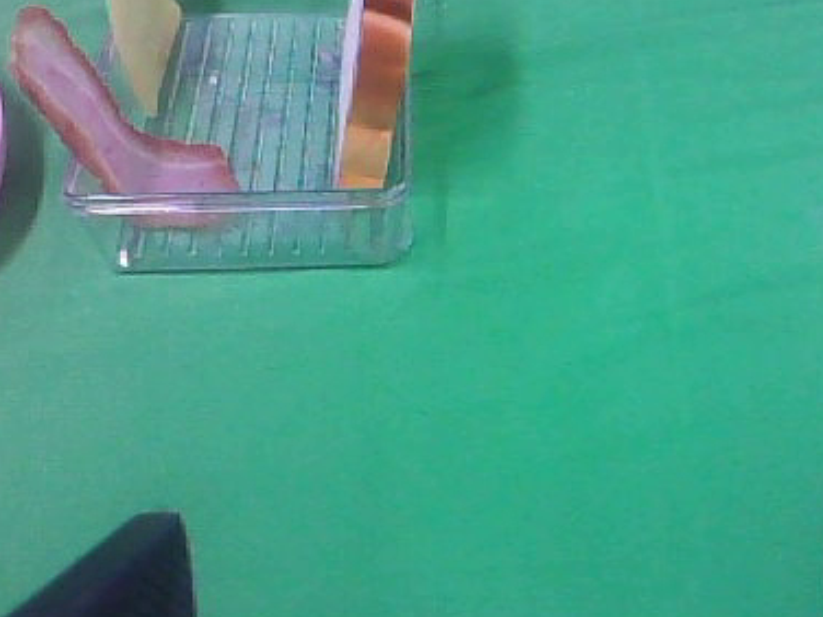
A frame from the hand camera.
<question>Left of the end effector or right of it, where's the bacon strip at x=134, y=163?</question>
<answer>Left.</answer>
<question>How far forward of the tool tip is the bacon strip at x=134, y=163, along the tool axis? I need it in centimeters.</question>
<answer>36.1 centimeters.</answer>
